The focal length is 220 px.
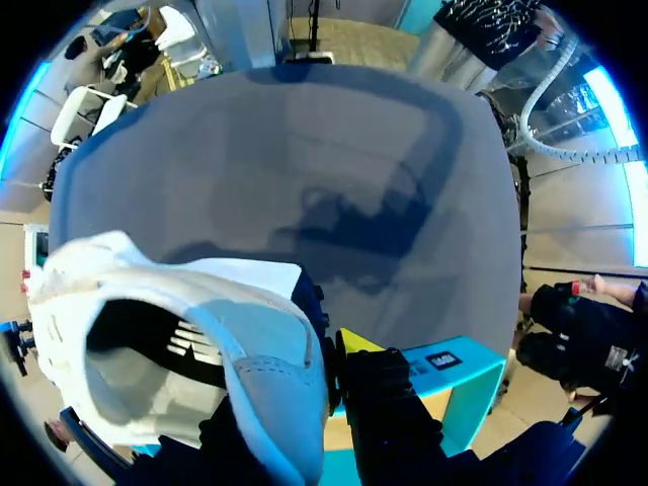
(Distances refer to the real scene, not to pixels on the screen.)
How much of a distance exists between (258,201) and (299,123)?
0.562ft

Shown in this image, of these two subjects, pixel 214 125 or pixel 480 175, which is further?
pixel 480 175

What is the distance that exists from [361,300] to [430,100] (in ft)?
1.595

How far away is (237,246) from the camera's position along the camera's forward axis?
0.347 m

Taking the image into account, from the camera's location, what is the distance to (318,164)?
357 mm

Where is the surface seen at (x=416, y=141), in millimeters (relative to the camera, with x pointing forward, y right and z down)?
(370, 195, -219)

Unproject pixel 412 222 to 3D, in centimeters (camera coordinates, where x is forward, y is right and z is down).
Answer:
(36.7, 16.6, -4.7)

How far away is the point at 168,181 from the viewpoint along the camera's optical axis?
1.108ft

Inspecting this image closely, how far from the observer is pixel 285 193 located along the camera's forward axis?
35.3 cm

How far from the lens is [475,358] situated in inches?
10.56

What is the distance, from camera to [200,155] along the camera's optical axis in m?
0.343

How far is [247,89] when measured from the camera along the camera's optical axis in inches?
13.73

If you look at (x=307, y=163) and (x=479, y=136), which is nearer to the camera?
(x=307, y=163)

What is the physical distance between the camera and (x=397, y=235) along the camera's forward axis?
365 millimetres

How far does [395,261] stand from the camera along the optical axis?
36.4cm

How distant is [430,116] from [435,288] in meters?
0.377

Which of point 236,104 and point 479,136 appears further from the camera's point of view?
point 479,136

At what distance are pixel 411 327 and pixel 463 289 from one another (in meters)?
0.142

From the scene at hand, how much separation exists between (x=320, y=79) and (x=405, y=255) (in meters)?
0.410

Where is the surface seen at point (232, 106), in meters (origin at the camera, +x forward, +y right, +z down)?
(0.347, -0.187, -0.294)

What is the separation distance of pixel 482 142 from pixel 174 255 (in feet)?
2.471
